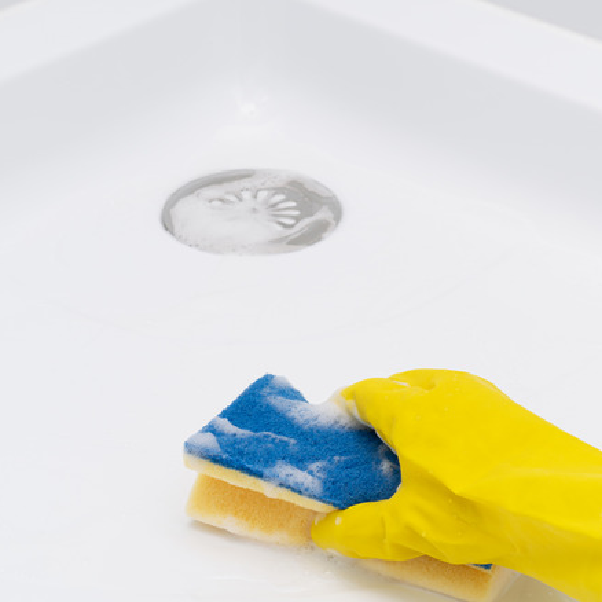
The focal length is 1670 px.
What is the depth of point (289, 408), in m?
0.831
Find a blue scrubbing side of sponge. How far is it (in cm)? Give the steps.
Position in the image: (298, 446)
Opposite edges: (210, 421), (400, 478)
Span in the image = √((400 - 210)² + (478 - 421)²) = 198 px
Actual span ≈ 9.5 cm
Depth = focal length · actual span / span in the image = 1670 · 9.5 / 198 = 80.1 cm
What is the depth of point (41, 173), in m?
1.050
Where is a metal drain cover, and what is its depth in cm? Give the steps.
Position in the image: (252, 212)
Opposite edges: (162, 216), (341, 210)
Span in the image = √((341 - 162)² + (216 - 210)²) = 179 px
Actual span ≈ 11.3 cm
Depth = focal length · actual span / span in the image = 1670 · 11.3 / 179 = 105.4 cm
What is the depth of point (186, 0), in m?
1.110
